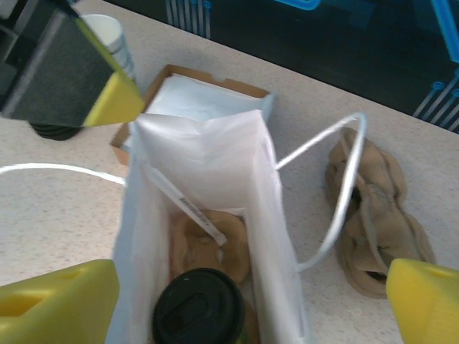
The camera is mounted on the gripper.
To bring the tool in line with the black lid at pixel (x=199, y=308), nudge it left.
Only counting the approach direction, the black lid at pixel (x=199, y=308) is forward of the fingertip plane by 120 millimeters.
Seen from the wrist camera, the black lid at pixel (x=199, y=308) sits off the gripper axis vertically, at 172 millimeters down.
